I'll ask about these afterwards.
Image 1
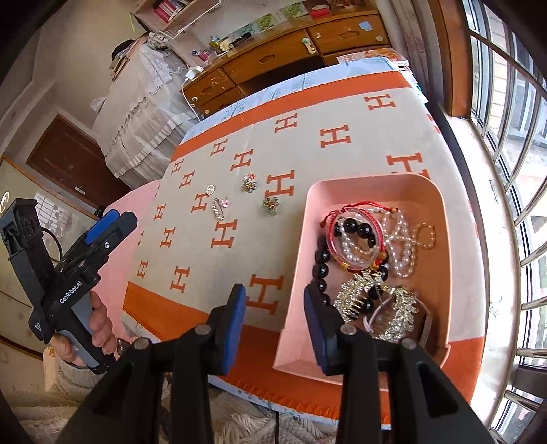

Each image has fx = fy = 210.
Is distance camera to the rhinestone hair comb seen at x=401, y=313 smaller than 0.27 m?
Yes
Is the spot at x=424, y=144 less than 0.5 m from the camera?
Yes
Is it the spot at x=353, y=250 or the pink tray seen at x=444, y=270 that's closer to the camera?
Closer: the pink tray seen at x=444, y=270
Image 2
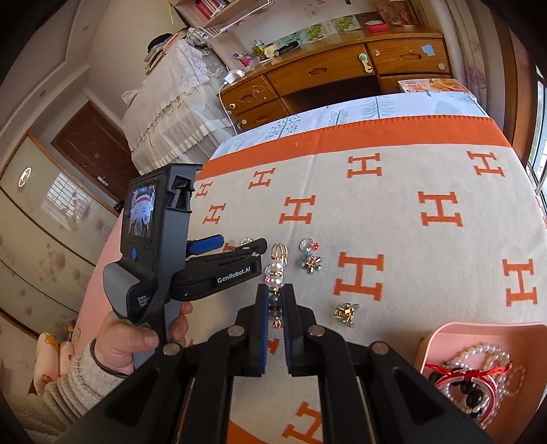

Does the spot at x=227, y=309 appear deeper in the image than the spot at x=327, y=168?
No
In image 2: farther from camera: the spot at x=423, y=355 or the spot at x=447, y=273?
The spot at x=447, y=273 is further away.
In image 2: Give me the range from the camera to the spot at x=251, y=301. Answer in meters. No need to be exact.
Approximately 0.23 m.
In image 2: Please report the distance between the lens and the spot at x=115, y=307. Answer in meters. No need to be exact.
Maybe 0.11 m.
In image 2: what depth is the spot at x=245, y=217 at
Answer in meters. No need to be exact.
The spot at x=245, y=217 sits about 0.31 m away.
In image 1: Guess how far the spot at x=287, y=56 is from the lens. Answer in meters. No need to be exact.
About 0.72 m.
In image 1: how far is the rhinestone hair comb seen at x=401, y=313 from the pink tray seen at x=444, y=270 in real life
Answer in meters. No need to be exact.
0.05 m
